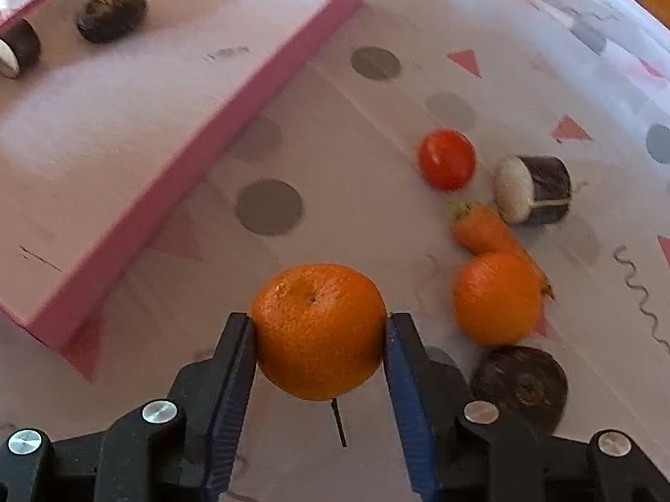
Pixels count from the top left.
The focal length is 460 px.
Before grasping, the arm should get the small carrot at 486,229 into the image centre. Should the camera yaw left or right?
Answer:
right
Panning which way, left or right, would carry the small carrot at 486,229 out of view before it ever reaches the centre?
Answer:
left
